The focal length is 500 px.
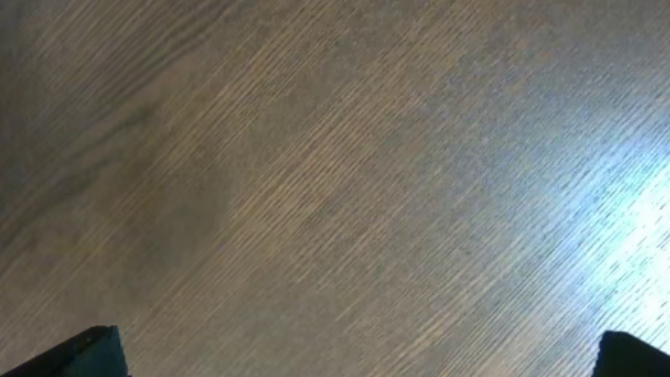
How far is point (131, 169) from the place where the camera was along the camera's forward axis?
0.266 meters

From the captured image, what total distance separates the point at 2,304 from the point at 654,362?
30.7cm

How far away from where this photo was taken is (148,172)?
265 mm

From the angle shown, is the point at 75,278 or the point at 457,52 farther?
the point at 75,278

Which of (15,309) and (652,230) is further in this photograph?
(15,309)

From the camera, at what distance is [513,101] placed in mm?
248

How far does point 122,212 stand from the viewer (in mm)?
267

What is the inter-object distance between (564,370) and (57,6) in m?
0.329

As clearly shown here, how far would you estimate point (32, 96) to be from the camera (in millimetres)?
268

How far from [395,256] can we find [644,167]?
0.135m

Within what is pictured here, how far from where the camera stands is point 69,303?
27.3 cm

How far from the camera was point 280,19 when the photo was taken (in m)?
0.255

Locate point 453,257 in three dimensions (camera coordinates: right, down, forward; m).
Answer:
(0.061, 0.036, 0.255)

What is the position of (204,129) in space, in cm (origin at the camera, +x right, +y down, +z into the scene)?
(-6.8, -3.1, 26.1)

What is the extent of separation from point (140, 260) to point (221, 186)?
59 mm

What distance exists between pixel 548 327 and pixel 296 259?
0.446 ft

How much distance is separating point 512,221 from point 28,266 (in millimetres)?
259

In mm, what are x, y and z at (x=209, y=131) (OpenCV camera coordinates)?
(-65, -30, 261)

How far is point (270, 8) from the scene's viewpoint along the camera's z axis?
25.5cm

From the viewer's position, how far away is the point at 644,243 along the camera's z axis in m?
0.246
